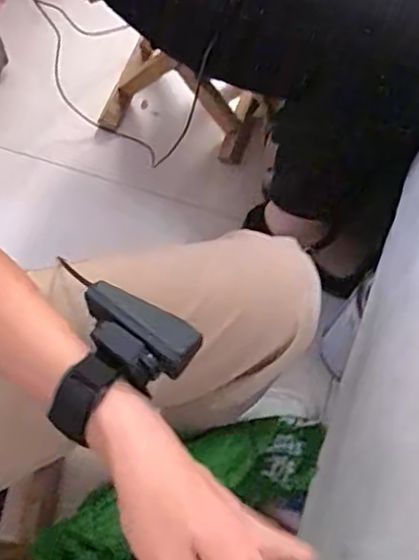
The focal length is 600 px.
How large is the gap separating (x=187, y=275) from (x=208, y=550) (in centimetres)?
21.5

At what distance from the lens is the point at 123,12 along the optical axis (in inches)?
28.81

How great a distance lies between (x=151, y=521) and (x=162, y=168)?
30.47 inches

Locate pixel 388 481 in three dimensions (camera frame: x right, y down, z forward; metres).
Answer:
(0.119, 0.136, 0.427)

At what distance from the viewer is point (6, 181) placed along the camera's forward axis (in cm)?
98.8

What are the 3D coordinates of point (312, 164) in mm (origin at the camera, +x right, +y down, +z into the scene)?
(117, -136, 713)

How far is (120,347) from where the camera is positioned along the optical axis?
1.098 ft

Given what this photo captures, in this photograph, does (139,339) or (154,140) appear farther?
(154,140)

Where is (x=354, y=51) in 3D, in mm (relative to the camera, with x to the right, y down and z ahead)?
(142, -230, 615)

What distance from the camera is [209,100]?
973 millimetres

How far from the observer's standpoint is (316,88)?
2.171ft

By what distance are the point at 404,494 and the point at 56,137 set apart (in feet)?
2.650

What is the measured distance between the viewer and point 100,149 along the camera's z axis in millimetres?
1013

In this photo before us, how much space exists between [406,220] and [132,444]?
0.316m

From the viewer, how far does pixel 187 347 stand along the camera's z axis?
1.122ft

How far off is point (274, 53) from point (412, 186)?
235mm

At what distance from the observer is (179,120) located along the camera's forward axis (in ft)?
3.452

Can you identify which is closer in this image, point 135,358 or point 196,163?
point 135,358

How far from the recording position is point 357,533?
0.413 metres

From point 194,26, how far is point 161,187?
35.6cm
